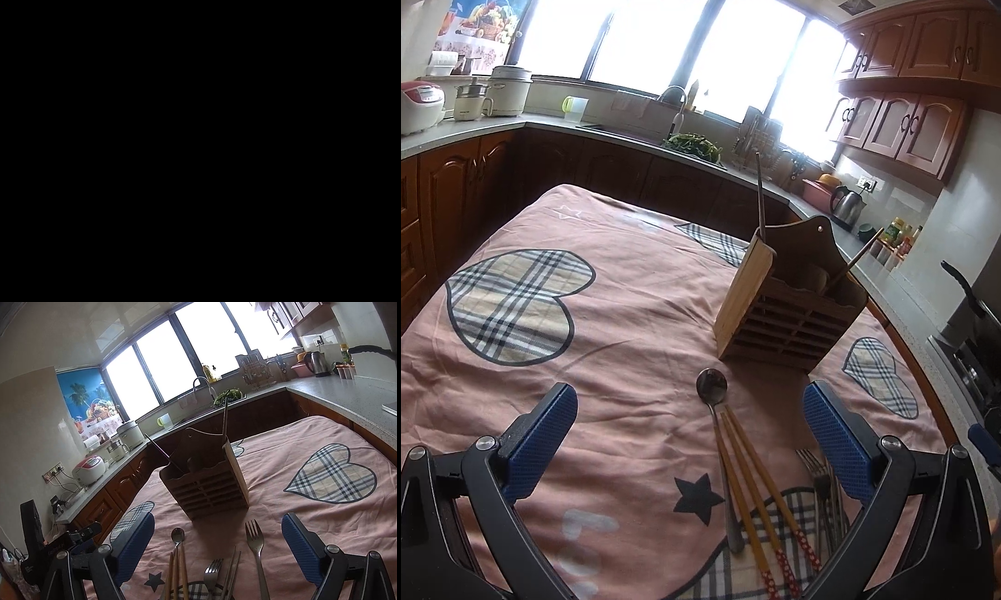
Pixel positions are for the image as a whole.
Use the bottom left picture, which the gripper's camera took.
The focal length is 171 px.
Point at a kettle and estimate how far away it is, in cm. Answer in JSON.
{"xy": [317, 364], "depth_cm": 103.8}
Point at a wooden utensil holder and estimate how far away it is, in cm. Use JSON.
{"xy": [205, 485], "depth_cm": 33.2}
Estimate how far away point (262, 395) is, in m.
1.26
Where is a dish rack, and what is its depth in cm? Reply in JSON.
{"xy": [254, 371], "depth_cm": 148.6}
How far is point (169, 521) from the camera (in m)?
0.41
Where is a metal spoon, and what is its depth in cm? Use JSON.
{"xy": [176, 539], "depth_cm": 33.7}
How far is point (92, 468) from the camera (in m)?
1.14
